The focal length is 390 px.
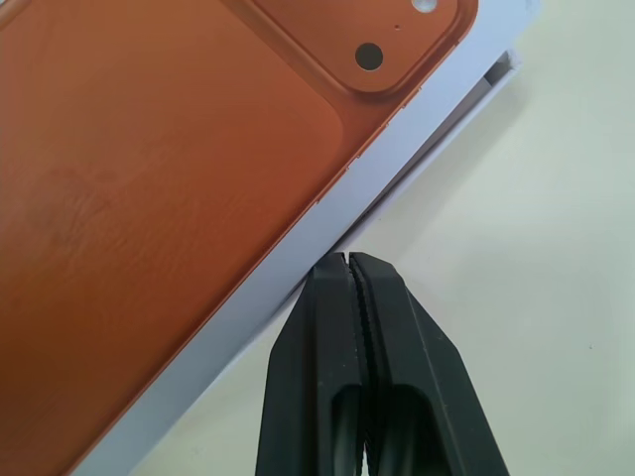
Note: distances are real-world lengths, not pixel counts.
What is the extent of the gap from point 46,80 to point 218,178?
0.04m

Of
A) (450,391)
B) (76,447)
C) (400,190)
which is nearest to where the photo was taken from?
(450,391)

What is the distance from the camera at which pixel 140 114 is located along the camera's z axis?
90 millimetres

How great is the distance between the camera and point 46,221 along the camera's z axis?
0.09 meters

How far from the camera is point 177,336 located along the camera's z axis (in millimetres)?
87

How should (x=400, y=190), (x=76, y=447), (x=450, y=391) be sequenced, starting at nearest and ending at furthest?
(x=450, y=391), (x=76, y=447), (x=400, y=190)

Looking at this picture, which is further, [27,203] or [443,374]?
[27,203]

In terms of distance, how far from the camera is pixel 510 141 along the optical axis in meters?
0.14

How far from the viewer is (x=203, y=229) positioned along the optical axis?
3.51 inches

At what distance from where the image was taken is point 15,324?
0.09 metres

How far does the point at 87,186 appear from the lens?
0.289 feet

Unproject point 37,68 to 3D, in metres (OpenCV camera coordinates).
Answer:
(-0.062, -0.038, 0.087)

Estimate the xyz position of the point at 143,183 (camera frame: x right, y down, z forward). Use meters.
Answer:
(-0.039, -0.012, 0.089)

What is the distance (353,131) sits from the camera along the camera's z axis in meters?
0.09

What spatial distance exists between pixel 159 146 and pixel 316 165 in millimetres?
36

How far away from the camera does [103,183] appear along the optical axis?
0.09 meters

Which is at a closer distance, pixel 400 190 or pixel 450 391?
pixel 450 391

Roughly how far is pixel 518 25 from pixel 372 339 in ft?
0.27

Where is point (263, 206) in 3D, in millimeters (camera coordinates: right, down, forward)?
(-11, -7, 90)

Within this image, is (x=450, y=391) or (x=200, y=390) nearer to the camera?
(x=450, y=391)

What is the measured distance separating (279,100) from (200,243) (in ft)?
0.12
